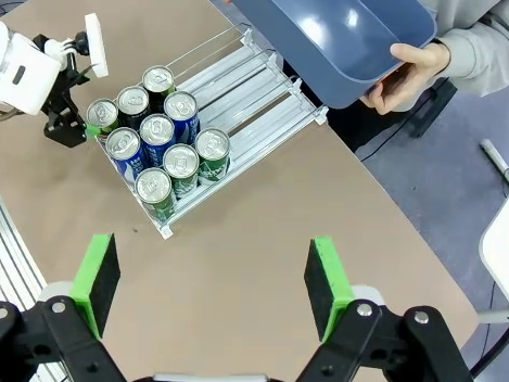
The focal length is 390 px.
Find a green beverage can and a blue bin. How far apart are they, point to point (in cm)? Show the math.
Green beverage can: pixel (212, 145), depth: about 56.6 cm
Blue bin: pixel (328, 5), depth: about 57.8 cm
Difference in the image plane: about 29.0 cm
Depth difference = 57.8 - 56.6 = 1.2 cm
Distance = sqrt(difference in the image plane^2 + depth difference^2) = sqrt(29.0^2 + 1.2^2) = 29.0 cm
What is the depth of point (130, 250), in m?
0.641
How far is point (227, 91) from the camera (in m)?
0.754
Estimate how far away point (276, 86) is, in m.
0.759
